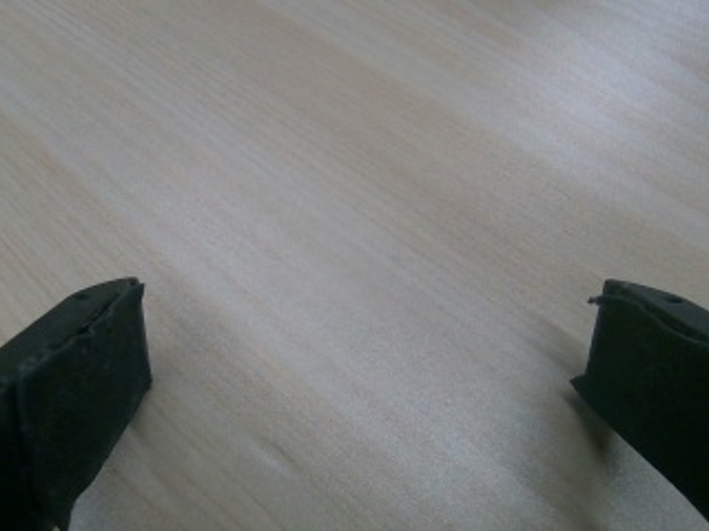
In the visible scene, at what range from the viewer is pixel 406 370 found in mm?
102

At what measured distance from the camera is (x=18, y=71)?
134mm

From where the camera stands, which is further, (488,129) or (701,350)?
(488,129)

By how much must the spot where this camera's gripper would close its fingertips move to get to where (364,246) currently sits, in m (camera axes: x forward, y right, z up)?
(0.002, 0.001, 0.011)

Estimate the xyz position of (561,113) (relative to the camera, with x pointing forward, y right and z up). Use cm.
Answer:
(13.8, 5.8, 4.2)

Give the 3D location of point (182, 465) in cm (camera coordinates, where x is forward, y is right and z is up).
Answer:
(9.0, -3.3, -3.9)

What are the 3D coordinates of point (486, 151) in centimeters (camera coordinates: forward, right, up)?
(13.0, 3.5, 3.0)

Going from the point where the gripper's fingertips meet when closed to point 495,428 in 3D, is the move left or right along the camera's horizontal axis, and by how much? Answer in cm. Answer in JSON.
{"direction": "right", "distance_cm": 2.7}

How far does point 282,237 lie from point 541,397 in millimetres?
66

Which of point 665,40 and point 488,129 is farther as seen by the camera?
point 665,40

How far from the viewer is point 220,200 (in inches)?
4.65

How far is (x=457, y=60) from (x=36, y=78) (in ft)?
0.41

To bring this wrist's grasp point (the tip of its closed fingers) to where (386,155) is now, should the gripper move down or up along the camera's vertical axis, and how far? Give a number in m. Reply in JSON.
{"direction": "up", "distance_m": 0.035}

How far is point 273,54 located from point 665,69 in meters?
0.12

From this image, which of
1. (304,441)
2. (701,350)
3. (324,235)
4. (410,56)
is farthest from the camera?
(410,56)

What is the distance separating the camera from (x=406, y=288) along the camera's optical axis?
0.11m

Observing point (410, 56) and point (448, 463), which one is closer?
point (448, 463)

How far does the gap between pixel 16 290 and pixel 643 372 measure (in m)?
0.12

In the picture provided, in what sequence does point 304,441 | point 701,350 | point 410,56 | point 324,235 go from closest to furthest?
1. point 701,350
2. point 304,441
3. point 324,235
4. point 410,56

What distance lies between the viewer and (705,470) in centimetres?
6.8

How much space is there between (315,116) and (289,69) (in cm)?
2.0

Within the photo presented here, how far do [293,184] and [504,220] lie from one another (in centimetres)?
5.3

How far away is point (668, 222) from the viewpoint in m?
0.12

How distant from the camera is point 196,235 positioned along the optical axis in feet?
0.37

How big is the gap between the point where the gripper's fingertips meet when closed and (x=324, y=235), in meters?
0.02

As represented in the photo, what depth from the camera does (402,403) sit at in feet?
0.32

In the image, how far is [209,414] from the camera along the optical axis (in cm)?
9.5
